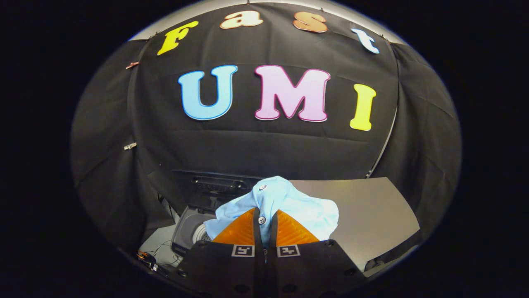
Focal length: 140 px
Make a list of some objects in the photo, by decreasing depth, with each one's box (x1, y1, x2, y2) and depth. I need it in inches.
1. yellow letter I: [350, 84, 376, 131], 23.5 in
2. blue letter U: [178, 65, 238, 120], 22.4 in
3. pink letter M: [255, 65, 330, 122], 21.0 in

